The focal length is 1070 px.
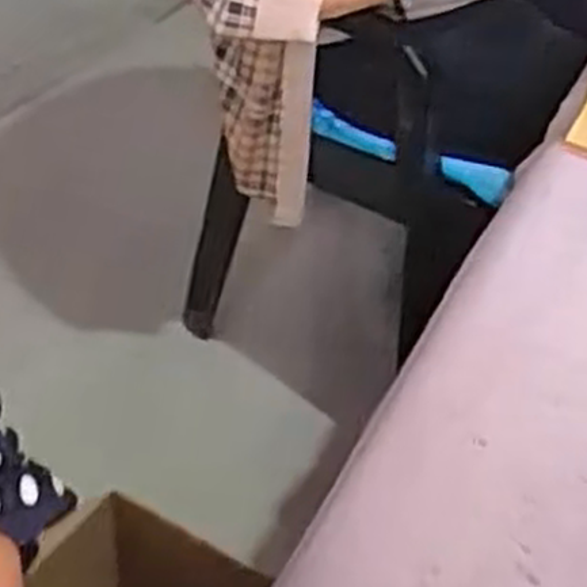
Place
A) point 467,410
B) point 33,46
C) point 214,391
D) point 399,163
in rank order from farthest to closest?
1. point 33,46
2. point 214,391
3. point 399,163
4. point 467,410

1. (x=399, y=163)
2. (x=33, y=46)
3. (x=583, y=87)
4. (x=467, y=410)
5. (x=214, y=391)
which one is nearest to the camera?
(x=467, y=410)

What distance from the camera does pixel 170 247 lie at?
1620mm

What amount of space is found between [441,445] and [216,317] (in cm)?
88.5

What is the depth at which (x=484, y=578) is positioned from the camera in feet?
1.433

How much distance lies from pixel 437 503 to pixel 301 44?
1.757 ft

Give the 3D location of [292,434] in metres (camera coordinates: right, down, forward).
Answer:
(0.000, 0.160, 1.267)

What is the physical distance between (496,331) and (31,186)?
47.16 inches

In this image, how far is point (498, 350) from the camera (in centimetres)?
52.9

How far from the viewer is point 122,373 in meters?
1.304

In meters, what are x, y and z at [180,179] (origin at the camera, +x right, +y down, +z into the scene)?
(-0.168, -0.172, 1.633)

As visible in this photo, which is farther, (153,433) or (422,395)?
(153,433)

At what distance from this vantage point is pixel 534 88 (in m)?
0.950

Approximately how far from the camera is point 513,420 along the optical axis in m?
0.496

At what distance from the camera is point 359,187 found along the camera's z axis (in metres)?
1.064

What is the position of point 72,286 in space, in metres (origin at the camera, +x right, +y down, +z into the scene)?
(-0.313, -0.013, 1.596)

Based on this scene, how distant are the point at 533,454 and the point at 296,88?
22.00 inches

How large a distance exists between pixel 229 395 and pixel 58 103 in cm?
61.1

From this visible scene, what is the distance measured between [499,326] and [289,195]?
0.564 m

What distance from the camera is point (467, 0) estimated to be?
3.198ft

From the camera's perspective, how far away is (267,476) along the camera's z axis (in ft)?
4.135

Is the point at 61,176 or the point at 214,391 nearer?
the point at 214,391

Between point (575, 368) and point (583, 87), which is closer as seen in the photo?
point (575, 368)
